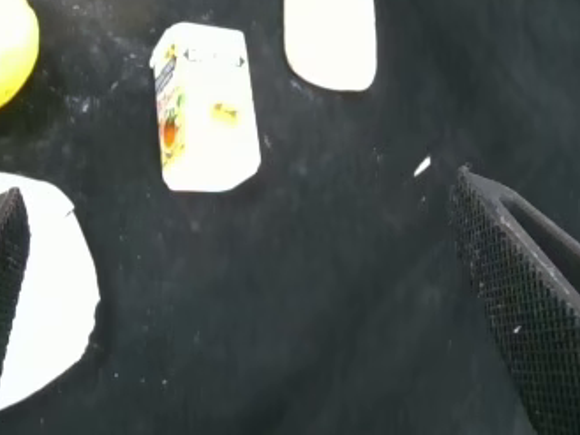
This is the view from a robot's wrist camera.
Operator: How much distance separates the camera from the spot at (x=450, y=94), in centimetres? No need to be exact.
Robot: The depth is 45 centimetres.
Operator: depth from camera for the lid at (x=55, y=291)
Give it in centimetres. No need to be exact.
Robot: Depth: 24 centimetres.
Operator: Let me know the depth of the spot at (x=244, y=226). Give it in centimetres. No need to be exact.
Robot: Roughly 32 centimetres from the viewpoint.
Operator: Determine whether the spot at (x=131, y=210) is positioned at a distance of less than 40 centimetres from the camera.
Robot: Yes.
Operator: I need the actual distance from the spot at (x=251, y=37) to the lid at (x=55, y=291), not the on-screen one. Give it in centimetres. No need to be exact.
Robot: ~21 centimetres
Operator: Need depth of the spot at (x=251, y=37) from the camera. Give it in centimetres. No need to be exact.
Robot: Its depth is about 36 centimetres.
